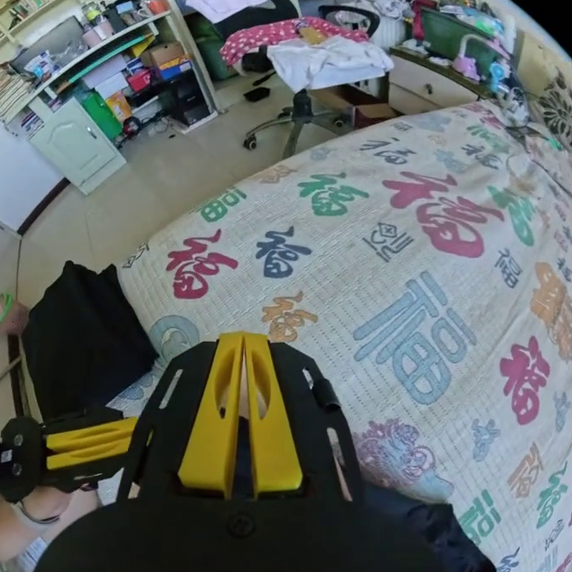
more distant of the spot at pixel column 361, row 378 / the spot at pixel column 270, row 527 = spot at pixel column 361, row 378
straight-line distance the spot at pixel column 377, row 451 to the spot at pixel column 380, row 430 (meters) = 0.025
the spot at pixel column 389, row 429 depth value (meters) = 0.244
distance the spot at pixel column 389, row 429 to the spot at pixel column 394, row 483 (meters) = 0.071
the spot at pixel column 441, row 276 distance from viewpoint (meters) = 0.329
